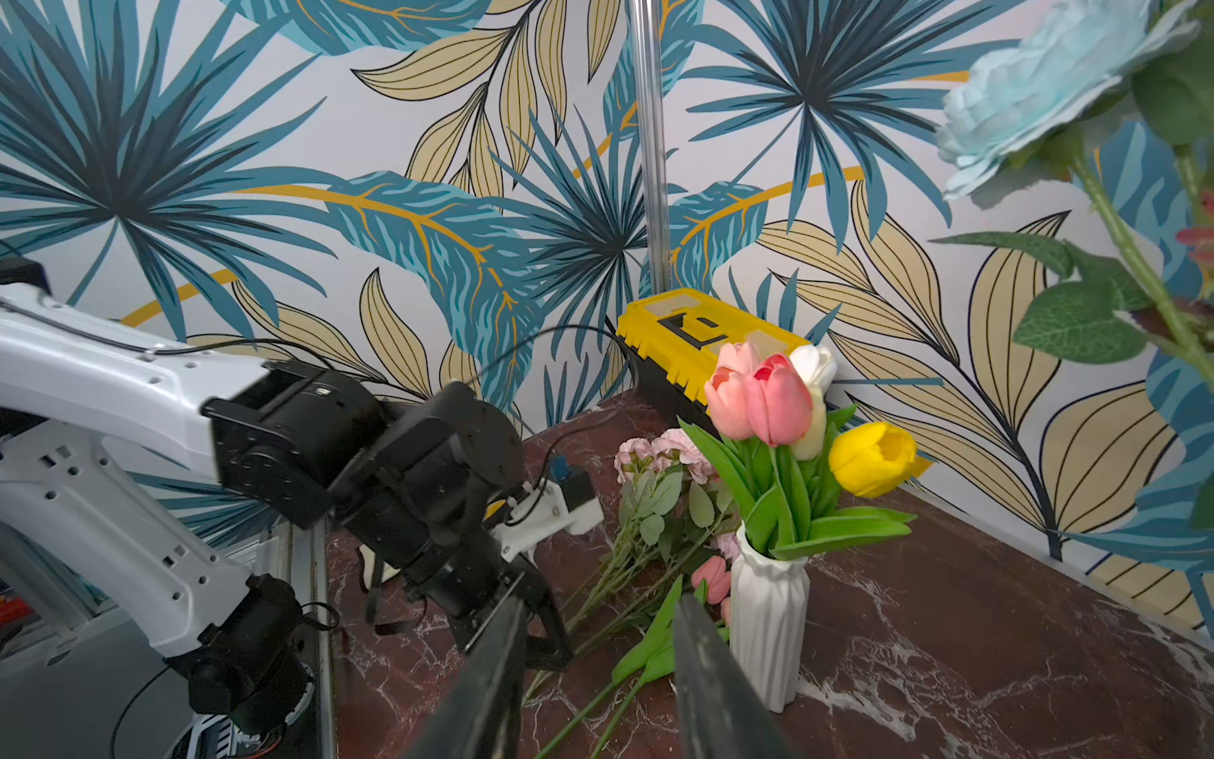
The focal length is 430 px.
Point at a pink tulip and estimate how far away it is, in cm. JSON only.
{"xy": [778, 393], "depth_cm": 23.0}
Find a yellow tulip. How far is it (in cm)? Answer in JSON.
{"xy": [874, 451], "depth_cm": 22.9}
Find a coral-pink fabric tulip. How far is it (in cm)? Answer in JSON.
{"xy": [710, 573], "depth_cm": 46.2}
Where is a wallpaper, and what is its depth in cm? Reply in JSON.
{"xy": [807, 175], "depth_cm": 60.4}
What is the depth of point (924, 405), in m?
0.571
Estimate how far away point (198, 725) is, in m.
0.443
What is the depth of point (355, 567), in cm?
60.1
